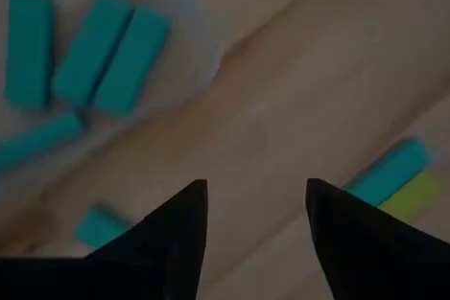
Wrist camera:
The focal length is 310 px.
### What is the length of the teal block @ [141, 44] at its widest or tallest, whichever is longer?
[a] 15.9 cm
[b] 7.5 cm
[b]

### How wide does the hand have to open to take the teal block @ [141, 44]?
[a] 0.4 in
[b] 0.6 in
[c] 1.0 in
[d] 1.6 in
[c]

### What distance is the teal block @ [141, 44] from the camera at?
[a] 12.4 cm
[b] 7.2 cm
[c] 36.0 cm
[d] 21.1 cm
[d]

